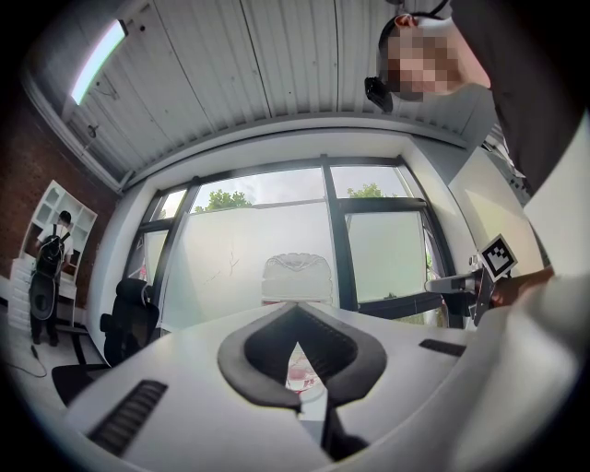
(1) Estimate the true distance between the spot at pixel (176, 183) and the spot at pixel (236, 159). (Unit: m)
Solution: Just about 1.13 m.
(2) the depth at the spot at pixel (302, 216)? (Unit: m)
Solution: It's 1.17 m away.
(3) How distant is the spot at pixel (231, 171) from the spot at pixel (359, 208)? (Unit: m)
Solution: Straight line: 1.50 m.
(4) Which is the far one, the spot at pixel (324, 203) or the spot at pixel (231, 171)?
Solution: the spot at pixel (231, 171)
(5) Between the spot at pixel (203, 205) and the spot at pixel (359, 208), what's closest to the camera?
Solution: The spot at pixel (359, 208) is the nearer one.
